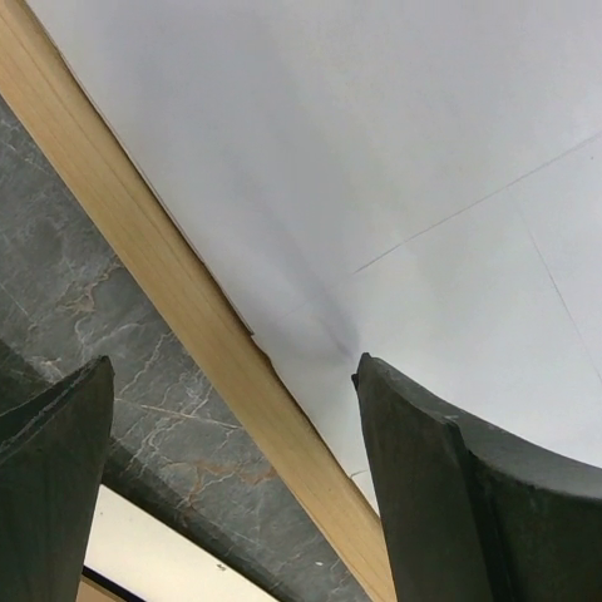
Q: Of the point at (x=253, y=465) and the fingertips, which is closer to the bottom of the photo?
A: The point at (x=253, y=465) is closer to the bottom edge than the fingertips.
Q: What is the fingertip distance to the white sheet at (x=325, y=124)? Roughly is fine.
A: Estimated at 7 cm.
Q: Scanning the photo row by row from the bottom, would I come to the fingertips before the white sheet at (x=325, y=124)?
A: Yes.
